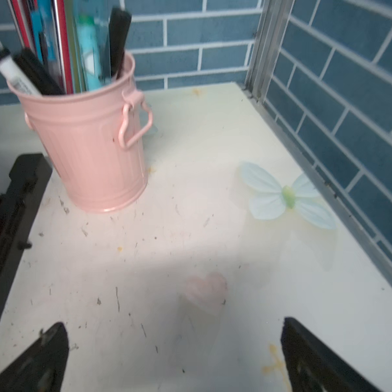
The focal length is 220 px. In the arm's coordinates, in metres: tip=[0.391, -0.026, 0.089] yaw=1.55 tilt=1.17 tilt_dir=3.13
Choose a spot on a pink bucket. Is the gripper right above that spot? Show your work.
Pink bucket: pixel (89, 143)
Where the gripper would land: (171, 359)
Offset right in the picture ≈ -0.064 m
Offset up in the picture ≈ 0.121 m
Picture right, in the arm's axes = (cos(yaw), sin(yaw)) = (cos(1.55), sin(1.55)) = (0.021, 1.000)
Picture up, in the arm's axes = (-sin(yaw), cos(yaw)) = (-1.000, 0.021)
Move = offset right × picture right + offset up × picture up = -0.064 × (0.021, 1.000) + 0.121 × (-1.000, 0.021) = (-0.122, -0.061) m
New position = tip + move = (0.391, -0.026) + (-0.122, -0.061) = (0.269, -0.087) m
Distance to move = √((-0.122)² + (-0.061)²) = 0.136 m
Lined up (within 0.02 m)? 0.136 ≥ 0.02, so no
